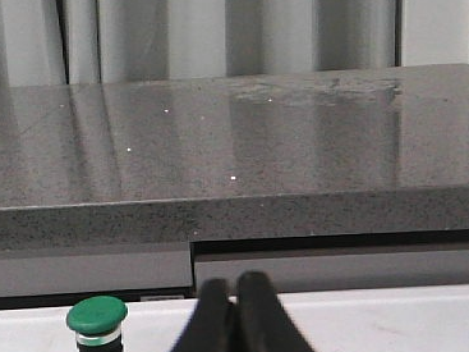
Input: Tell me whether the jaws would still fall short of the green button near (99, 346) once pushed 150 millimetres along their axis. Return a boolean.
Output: True
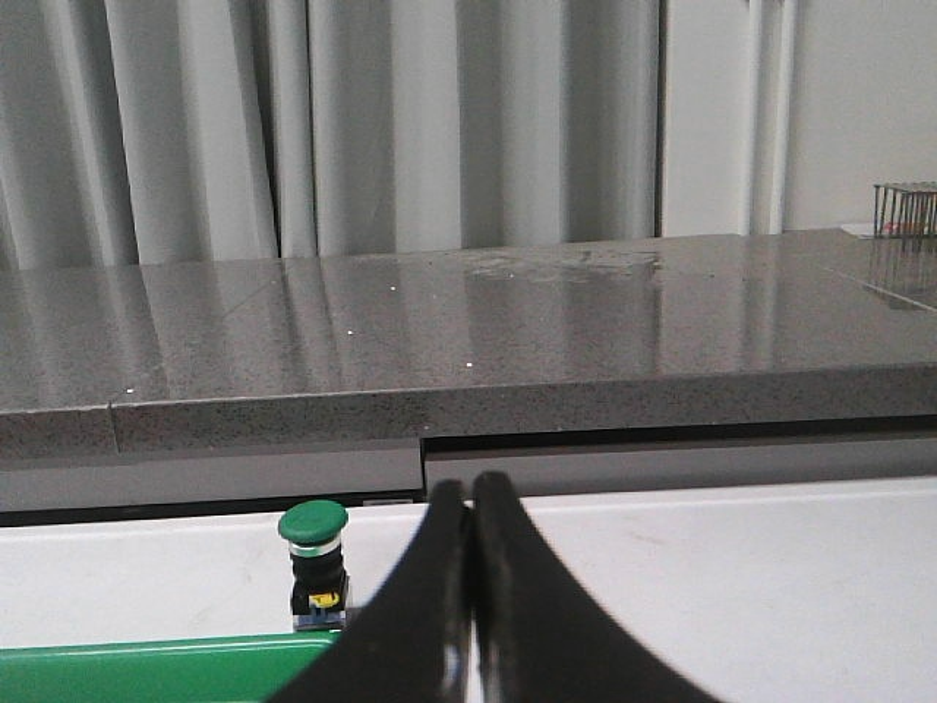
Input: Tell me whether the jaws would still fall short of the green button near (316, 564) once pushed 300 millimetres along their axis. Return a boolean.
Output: False
